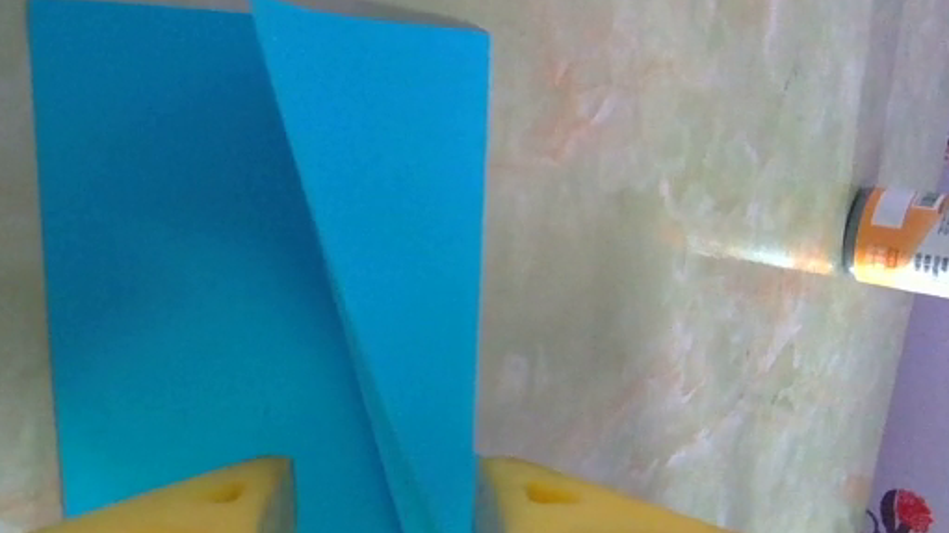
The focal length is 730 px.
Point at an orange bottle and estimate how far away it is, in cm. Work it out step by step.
Pixel: (903, 234)
Edge pixels: (903, 291), (912, 193)
Apparent span = √((912 − 903)² + (291 − 193)²) = 98 px
Real span ≈ 5.1 cm
Distance from the camera = focal length × real span ÷ apparent span = 730 × 5.1 ÷ 98 = 38.0 cm
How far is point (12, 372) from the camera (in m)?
0.103
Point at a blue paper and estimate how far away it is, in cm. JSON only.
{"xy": [173, 294], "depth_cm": 11.6}
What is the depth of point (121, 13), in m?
0.106
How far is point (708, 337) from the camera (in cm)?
27.9
